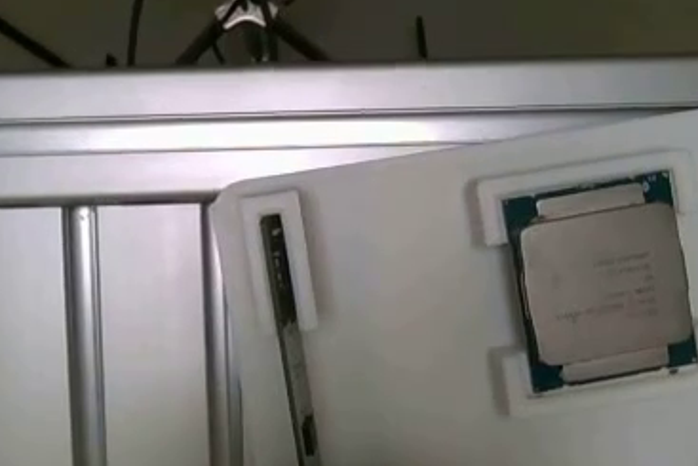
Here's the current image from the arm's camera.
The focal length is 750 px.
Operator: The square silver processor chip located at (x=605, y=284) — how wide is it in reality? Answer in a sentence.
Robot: Edge to edge, the square silver processor chip located at (x=605, y=284) spans 1.6 inches.
